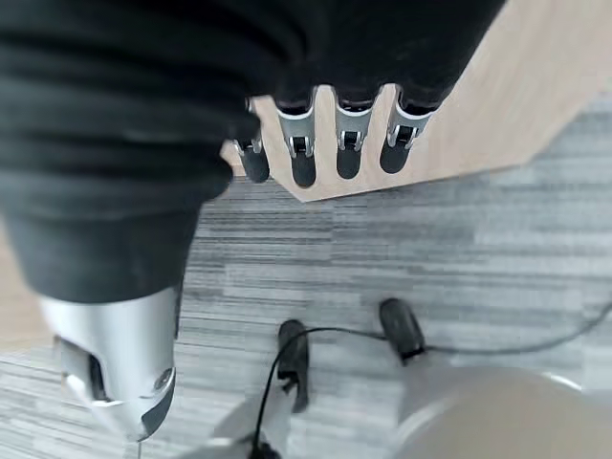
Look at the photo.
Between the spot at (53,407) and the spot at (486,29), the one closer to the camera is the spot at (486,29).
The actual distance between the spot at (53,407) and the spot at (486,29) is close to one hundred fourteen centimetres.
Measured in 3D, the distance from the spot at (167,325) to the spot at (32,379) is one hundred six centimetres.
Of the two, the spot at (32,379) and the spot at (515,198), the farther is the spot at (32,379).
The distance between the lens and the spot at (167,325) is eleven centimetres.
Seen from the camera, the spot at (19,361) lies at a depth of eighty-six centimetres.
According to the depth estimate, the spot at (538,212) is fifty-six centimetres from the camera.
